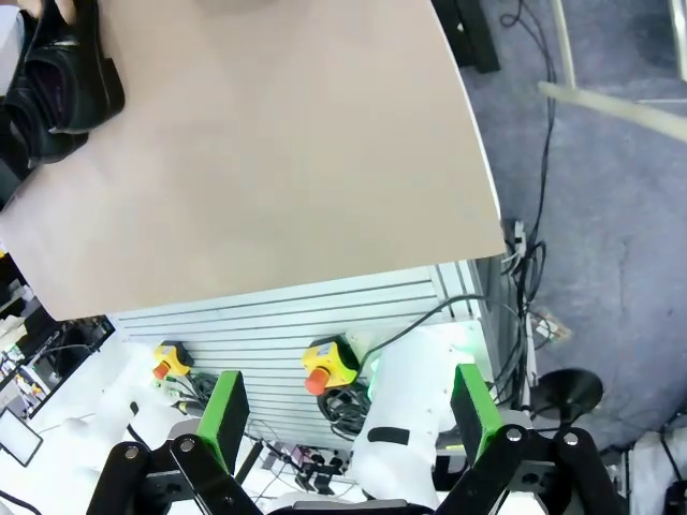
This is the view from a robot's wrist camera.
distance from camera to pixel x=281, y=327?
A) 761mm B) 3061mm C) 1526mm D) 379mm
A

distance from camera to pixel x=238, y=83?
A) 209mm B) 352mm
B

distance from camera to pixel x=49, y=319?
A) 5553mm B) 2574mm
B

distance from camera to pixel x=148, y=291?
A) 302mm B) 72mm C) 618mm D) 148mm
C

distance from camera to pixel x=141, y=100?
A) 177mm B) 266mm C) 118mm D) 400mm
D

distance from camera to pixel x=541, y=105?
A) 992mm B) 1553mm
A

